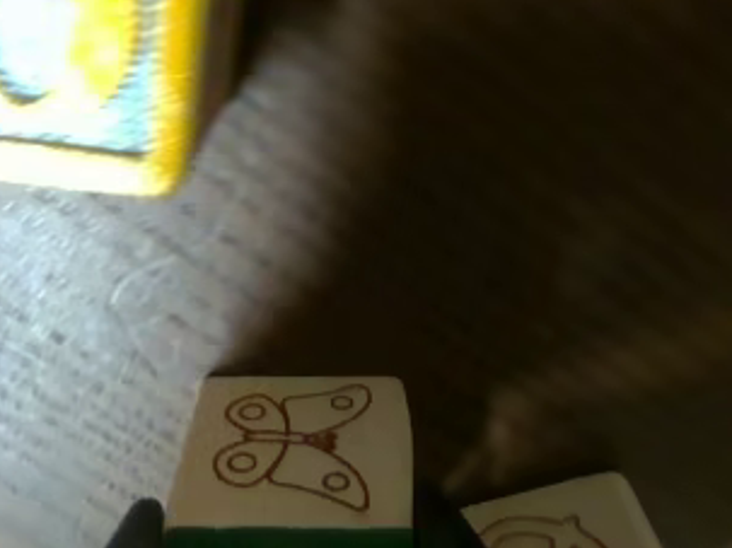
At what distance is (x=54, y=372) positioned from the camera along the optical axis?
109 mm

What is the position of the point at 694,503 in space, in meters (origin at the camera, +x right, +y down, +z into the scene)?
(0.048, 0.034, 0.122)

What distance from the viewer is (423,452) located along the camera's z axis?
0.382ft

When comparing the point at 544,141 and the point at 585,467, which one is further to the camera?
the point at 585,467

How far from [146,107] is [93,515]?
0.081m

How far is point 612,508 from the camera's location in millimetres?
113

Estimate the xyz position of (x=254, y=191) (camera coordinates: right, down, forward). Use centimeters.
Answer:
(-1.4, -1.0, 9.9)

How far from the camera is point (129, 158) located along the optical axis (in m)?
0.066

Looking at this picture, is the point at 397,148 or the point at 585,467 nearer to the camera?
the point at 397,148

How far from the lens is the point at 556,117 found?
9.7cm

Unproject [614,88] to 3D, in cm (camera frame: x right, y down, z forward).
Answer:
(2.9, -2.2, 9.6)

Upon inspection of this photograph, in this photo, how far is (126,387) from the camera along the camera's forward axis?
0.362 feet

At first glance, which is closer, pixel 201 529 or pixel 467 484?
pixel 201 529

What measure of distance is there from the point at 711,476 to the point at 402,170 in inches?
2.57

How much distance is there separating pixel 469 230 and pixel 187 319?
0.040m

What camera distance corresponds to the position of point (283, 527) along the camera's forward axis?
0.270ft

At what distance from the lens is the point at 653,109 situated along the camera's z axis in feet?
0.318

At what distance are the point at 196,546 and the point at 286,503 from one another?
0.035ft

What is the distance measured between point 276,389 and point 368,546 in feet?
0.098

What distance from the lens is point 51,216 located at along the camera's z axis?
0.325ft

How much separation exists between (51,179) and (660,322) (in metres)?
0.080
